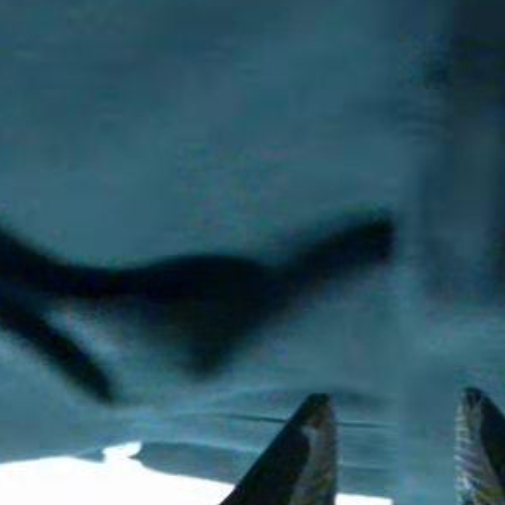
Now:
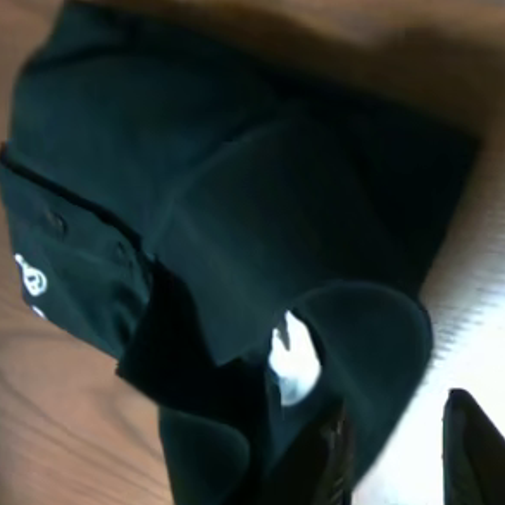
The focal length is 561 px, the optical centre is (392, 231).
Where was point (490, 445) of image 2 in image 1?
on the gripper
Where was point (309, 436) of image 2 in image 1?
on the gripper
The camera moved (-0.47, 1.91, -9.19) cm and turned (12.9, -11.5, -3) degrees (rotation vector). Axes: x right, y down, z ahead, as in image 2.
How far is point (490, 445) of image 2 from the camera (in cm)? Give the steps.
In image 1: it moves with the camera, so can't triangulate
Depth by eye ≈ 7.2 cm
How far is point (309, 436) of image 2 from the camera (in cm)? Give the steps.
In image 1: it moves with the camera, so can't triangulate
Depth by eye ≈ 7.5 cm
